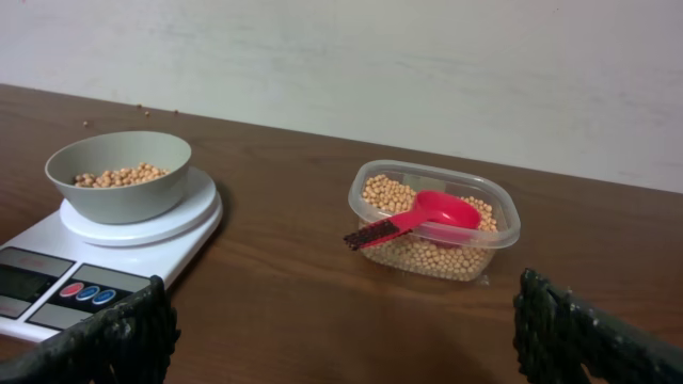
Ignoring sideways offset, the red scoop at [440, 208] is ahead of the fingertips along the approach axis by 23.1 centimetres.
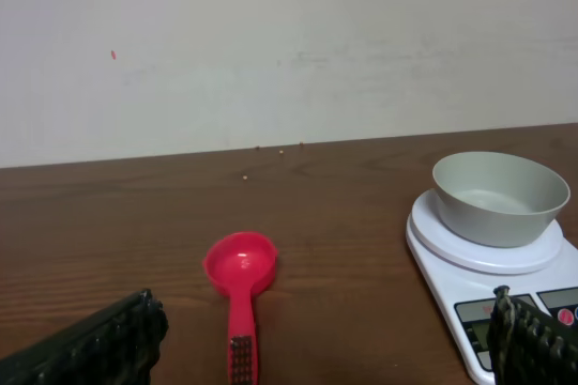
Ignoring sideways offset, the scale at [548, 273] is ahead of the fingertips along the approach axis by 17.2 centimetres.
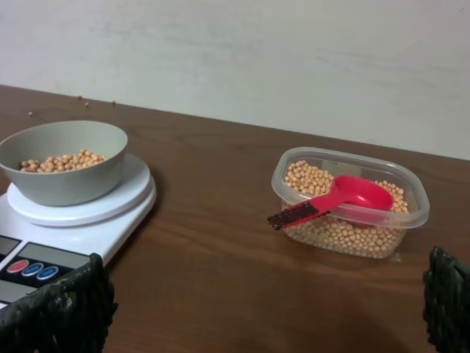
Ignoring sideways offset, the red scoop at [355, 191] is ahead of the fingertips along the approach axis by 23.1 centimetres.
